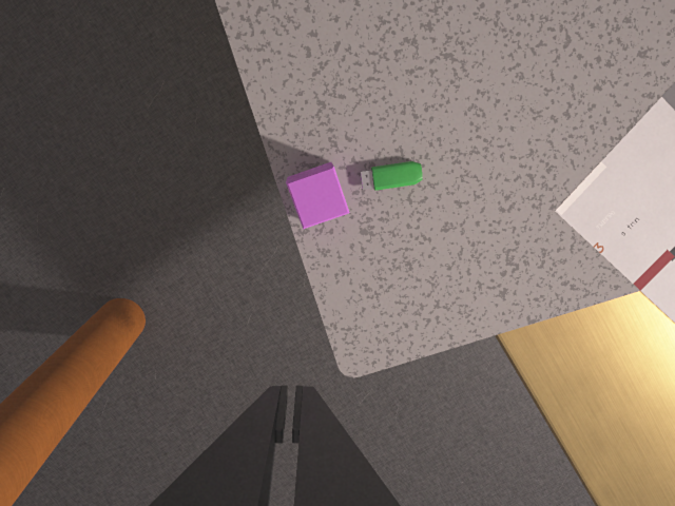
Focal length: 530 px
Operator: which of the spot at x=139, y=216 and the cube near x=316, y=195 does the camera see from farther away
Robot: the spot at x=139, y=216
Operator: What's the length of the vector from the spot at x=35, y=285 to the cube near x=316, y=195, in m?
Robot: 0.876 meters
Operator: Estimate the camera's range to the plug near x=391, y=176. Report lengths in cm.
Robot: 40.4 centimeters
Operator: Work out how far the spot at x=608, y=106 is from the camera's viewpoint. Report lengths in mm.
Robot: 410 millimeters
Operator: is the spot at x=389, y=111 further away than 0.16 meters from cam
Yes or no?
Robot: yes
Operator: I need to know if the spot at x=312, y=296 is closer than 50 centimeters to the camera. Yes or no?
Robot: no
